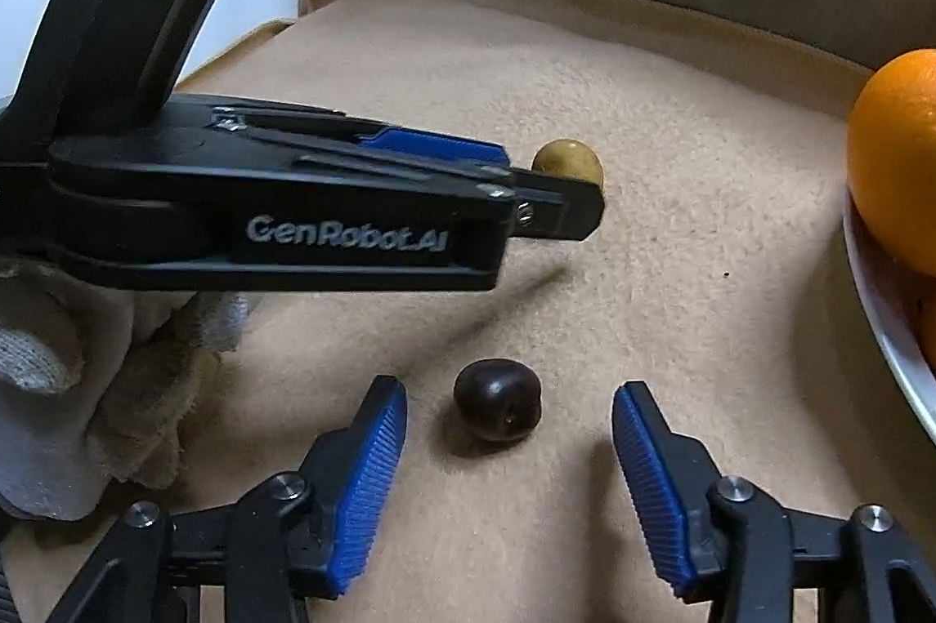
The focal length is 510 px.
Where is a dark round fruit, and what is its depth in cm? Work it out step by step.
Position in the image: (498, 401)
Edges: (454, 401), (541, 401)
Span in pixels = 541 - 454 = 87 px
True span: about 2.3 cm
Distance from the camera = focal length * true span / span in pixels = 510 * 2.3 / 87 = 13.5 cm
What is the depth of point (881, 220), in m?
0.105
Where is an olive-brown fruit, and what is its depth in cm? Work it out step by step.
Position in the image: (571, 160)
Edges: (537, 151), (603, 169)
Span in pixels = sqrt((603 - 537)^2 + (169 - 151)^2) = 68 px
True span: about 2.4 cm
Distance from the camera = focal length * true span / span in pixels = 510 * 2.4 / 68 = 18.0 cm
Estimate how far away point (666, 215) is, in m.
0.174
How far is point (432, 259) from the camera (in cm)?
8.7
